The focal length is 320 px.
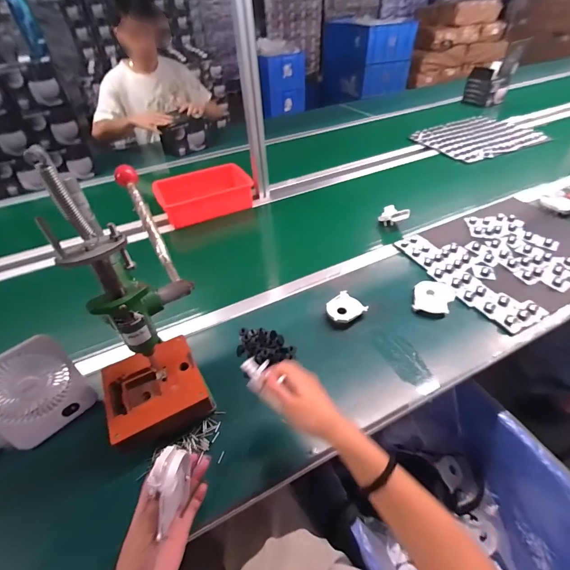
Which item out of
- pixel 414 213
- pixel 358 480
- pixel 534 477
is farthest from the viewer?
pixel 414 213

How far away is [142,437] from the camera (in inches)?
19.41

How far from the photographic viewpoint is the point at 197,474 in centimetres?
43.0

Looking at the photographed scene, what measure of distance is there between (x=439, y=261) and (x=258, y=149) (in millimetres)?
643

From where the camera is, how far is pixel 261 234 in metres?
1.232

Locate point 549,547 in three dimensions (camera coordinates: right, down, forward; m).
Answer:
(0.532, 0.526, 0.648)

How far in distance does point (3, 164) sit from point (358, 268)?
1.282m

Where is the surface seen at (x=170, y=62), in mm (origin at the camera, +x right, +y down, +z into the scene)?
(-528, -1033, 1494)

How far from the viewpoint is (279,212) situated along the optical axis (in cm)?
121.4

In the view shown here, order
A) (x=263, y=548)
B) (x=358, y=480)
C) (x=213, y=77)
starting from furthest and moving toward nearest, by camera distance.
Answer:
(x=213, y=77) → (x=263, y=548) → (x=358, y=480)

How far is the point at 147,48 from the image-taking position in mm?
1447

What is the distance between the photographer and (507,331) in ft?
2.154

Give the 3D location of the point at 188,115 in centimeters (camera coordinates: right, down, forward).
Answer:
(-42.7, -74.9, 142.3)

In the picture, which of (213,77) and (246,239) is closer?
(246,239)

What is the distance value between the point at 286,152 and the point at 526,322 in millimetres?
1237

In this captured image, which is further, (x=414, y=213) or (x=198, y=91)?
(x=198, y=91)

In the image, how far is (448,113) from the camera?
1801 mm

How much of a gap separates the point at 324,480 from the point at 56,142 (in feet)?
4.819

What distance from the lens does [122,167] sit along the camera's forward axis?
1.696ft

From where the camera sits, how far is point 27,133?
1148 mm

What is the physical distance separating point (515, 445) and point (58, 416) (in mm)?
877

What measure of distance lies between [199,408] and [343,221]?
1.032 metres

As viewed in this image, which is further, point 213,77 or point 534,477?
point 213,77
